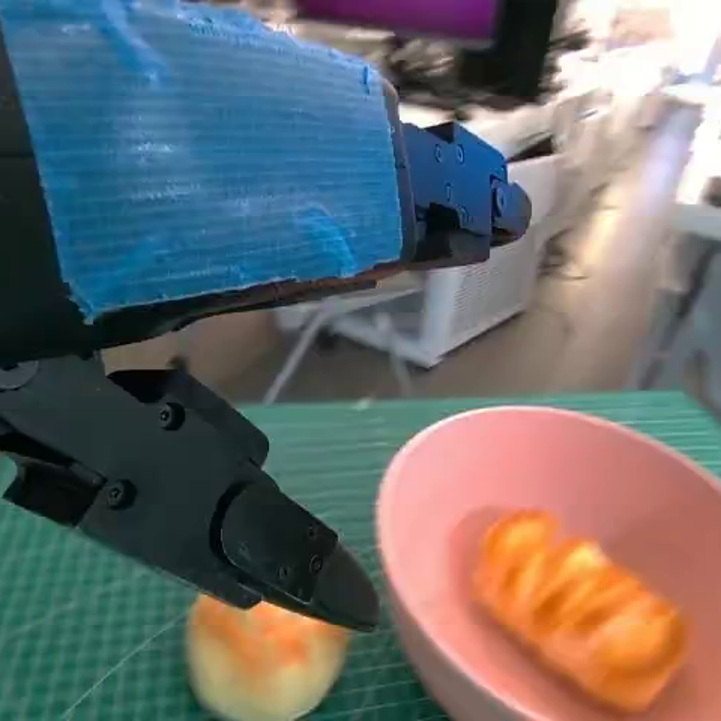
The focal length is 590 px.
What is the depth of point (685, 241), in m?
1.058
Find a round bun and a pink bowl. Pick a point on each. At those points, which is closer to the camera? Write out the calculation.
Round bun: pixel (266, 661), depth ≈ 25.2 cm
Pink bowl: pixel (613, 484), depth ≈ 34.2 cm
Compare the depths: 25.2 < 34.2
Answer: round bun
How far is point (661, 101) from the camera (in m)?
3.523
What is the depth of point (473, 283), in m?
1.717
